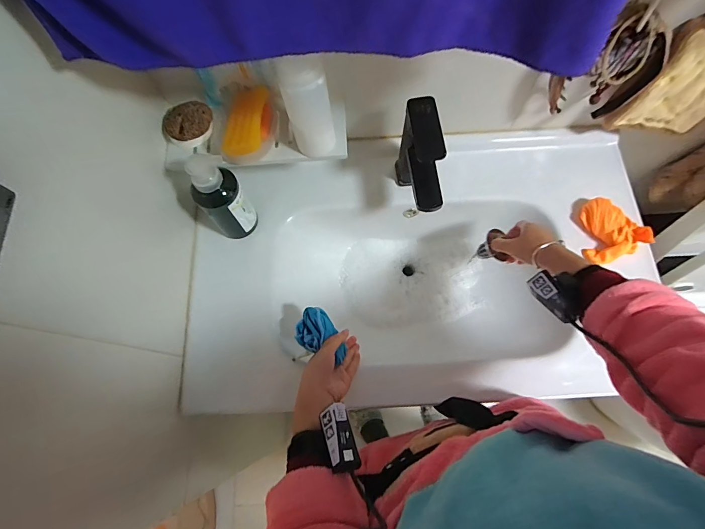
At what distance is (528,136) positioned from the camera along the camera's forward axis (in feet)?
2.371

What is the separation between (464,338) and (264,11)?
1.989 ft

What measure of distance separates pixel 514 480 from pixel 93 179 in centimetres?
62.8

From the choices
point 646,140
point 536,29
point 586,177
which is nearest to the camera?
point 536,29

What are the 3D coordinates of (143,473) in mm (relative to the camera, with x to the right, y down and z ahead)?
(-274, 273, 489)

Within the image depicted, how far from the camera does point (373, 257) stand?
785 millimetres

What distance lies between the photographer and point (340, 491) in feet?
1.278

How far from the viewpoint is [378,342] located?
72.2 cm

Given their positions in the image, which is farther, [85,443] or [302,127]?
[302,127]

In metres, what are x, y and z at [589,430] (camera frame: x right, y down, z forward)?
(0.199, 0.140, 0.314)

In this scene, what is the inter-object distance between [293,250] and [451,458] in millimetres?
455

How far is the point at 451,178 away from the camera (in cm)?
76.0

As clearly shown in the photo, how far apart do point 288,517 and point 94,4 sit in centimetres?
49.5

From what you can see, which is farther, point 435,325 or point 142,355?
point 435,325

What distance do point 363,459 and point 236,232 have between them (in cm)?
40.6

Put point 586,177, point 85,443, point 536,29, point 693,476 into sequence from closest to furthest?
point 693,476, point 536,29, point 85,443, point 586,177

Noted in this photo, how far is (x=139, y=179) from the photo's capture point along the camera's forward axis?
1.997 feet

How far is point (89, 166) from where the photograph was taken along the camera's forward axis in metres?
0.542

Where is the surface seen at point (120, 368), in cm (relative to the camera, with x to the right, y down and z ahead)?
(-29.2, 13.1, 47.1)

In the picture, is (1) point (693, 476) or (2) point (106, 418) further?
(2) point (106, 418)

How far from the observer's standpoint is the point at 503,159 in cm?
74.7

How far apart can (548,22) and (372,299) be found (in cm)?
53.5

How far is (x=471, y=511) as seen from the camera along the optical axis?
0.250 m
